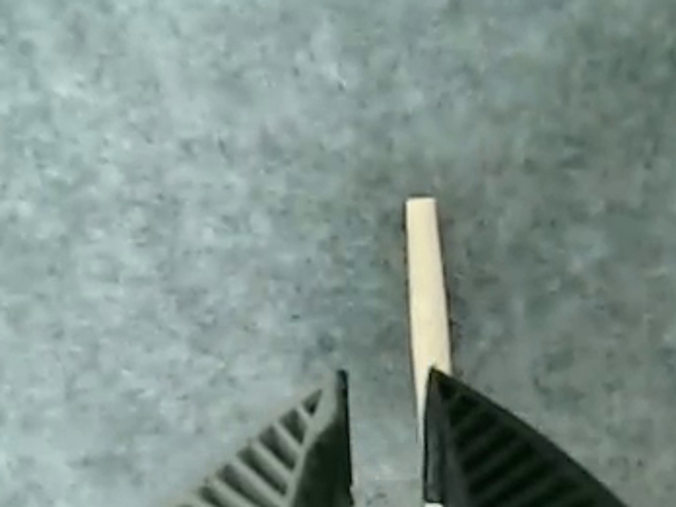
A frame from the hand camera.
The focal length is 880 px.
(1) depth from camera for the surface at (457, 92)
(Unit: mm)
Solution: That's 135 millimeters.
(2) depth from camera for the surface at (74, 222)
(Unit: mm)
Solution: That's 145 millimeters.
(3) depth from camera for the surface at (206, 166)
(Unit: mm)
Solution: That's 141 millimeters.
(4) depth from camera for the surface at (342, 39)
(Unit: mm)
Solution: That's 136 millimeters.
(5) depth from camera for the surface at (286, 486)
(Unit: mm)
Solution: That's 101 millimeters.
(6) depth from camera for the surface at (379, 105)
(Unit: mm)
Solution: That's 137 millimeters.
